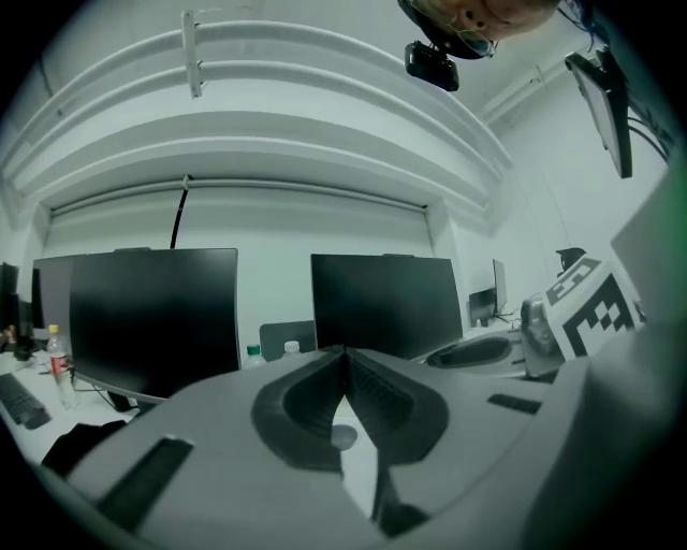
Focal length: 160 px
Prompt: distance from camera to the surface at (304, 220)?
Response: 87 centimetres

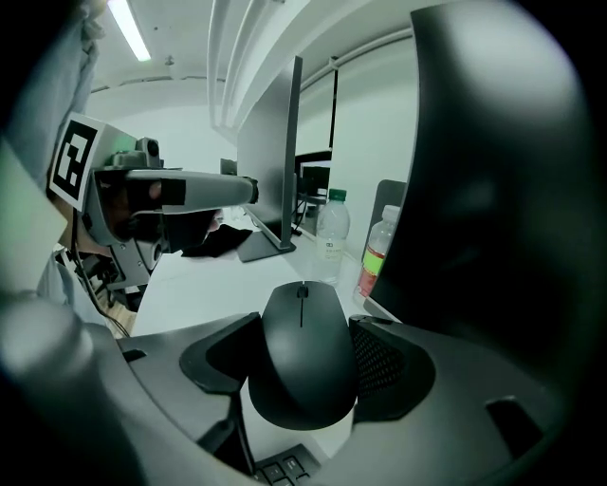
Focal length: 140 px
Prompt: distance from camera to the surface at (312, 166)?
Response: 94 centimetres

